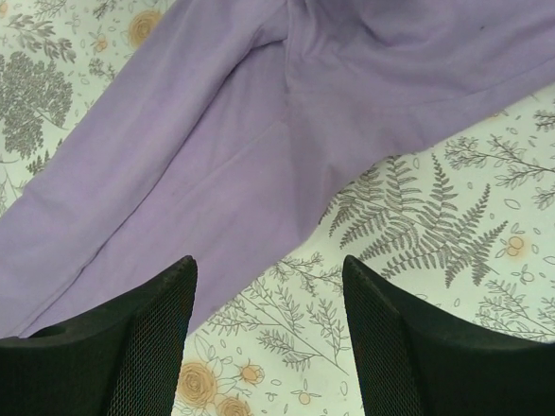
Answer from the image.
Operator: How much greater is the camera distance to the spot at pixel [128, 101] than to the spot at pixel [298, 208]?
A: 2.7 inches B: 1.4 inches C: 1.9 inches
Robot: C
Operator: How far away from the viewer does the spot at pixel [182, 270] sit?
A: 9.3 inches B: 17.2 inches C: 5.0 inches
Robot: C
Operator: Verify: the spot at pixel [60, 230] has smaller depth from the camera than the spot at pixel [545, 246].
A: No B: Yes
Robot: A
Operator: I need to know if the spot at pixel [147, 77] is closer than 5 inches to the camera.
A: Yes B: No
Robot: B
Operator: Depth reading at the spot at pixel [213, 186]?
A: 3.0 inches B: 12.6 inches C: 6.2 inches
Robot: B
